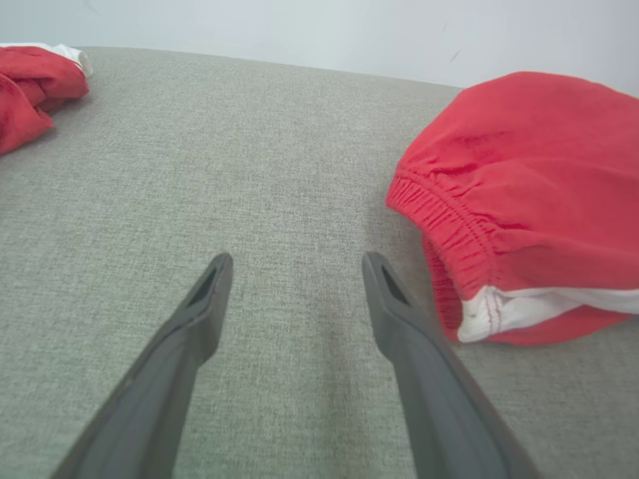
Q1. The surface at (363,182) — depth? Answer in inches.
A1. 8.2 in

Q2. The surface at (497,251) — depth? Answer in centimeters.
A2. 12.2 cm

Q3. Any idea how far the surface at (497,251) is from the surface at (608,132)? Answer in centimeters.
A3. 12.8 cm

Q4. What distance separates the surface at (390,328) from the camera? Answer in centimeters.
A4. 8.3 cm

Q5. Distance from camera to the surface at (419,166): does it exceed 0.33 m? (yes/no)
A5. no

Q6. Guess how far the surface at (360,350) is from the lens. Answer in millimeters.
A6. 137 mm

